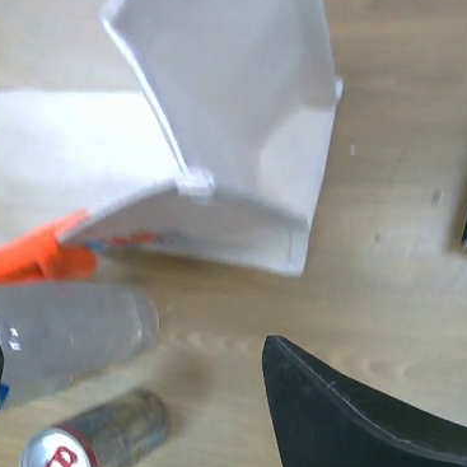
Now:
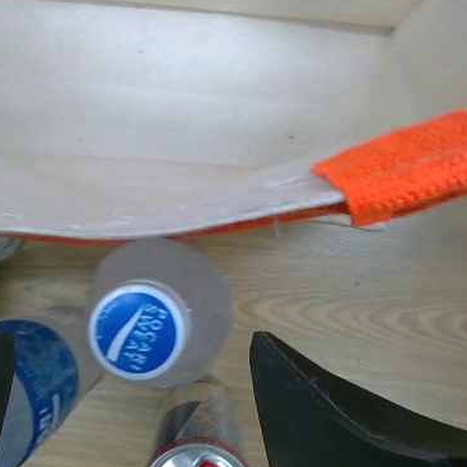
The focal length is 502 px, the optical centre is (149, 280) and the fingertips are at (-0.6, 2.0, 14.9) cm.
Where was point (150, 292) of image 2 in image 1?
out of view
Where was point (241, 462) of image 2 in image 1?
[86, 452]
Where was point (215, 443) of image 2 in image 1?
[73, 432]
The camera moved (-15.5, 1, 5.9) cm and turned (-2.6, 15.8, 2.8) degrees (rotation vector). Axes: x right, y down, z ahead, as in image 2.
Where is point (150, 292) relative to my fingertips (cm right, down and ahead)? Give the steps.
Match in image 1: out of view, so can't triangulate
Estimated depth ≈ 14.9 cm
Right of the camera = (x - centre x) * depth / focal length = (150 - 149) * 14.9 / 502 = 0.0 cm
Down from the camera = (y - centre y) * depth / focal length = (292 - 280) * 14.9 / 502 = 0.4 cm
From the fingertips = (right, down, depth) - fingertips = (0.0, 0.4, 14.9) - (-0.6, 2.0, 14.9) = (0.6, -1.6, 0.0) cm
Between the fingers? maybe
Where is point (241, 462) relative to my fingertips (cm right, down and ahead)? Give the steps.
Match in image 1: (86, 452)
Lens distortion: small
Without the rotation = (86, 452) rotated by (2.6, -15.8, -2.8) degrees = (-53, 445)
Parallax in x = -53 - 241 = -294 px
Pixels from centre = -53 - 149 = -202 px
Depth = (focal length * move right - pixels from centre * move ahead) / parallax = (502 * (-15.5) - (-202) * 5.9) / (-294) = (-7781 - (-1191.8)) / (-294) = -6589.2 / (-294) = 22.4 cm
Right of the camera = (x - centre x) * depth / focal length = (241 - 149) * 22.4 / 502 = 4.1 cm
Down from the camera = (y - centre y) * depth / focal length = (462 - 280) * 22.4 / 502 = 8.1 cm
From the fingertips = (right, down, depth) - fingertips = (4.1, 8.1, 22.4) - (-0.6, 2.0, 14.9) = (4.7, 6.1, 7.5) cm
Between the fingers? no
